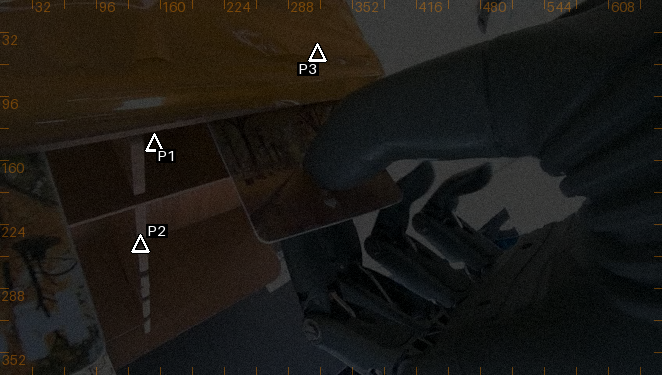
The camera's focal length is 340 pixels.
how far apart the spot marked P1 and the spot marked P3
0.067 m
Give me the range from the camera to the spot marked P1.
0.117 m
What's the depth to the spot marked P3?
0.125 m
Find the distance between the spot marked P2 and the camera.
0.127 m
